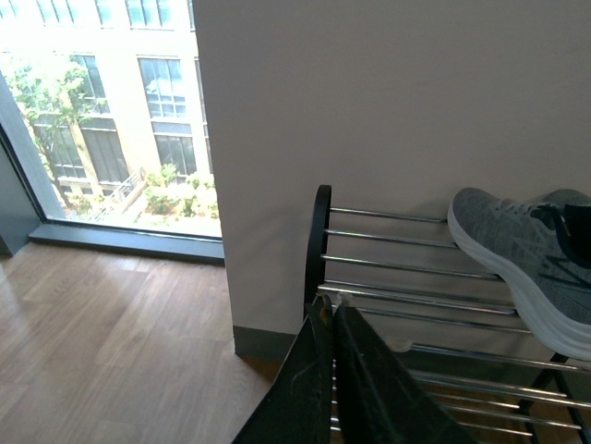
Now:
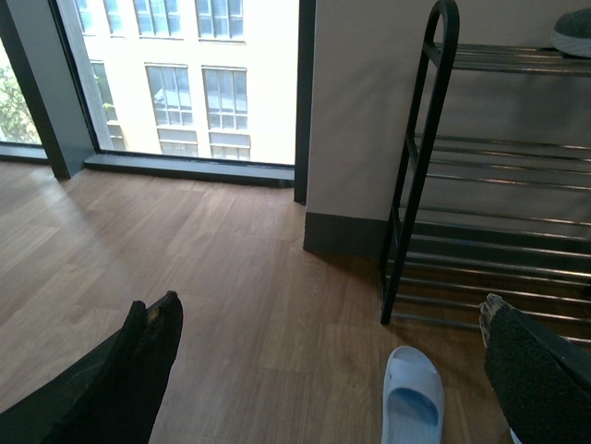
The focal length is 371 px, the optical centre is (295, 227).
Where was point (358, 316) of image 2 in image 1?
hidden
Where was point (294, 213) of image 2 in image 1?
hidden
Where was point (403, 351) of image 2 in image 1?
hidden
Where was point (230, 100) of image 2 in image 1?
hidden
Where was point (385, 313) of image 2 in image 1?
hidden
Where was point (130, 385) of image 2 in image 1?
on the gripper
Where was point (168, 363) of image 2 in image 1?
on the gripper
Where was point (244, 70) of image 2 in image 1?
hidden
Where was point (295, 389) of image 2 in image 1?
hidden
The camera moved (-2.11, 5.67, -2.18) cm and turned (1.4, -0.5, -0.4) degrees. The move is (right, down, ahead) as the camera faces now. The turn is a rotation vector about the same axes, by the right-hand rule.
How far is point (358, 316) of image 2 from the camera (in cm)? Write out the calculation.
In image 1: hidden, so can't triangulate
Depth ≈ 73.7 cm
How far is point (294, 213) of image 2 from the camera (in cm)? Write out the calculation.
In image 1: hidden, so can't triangulate
Depth ≈ 107.1 cm
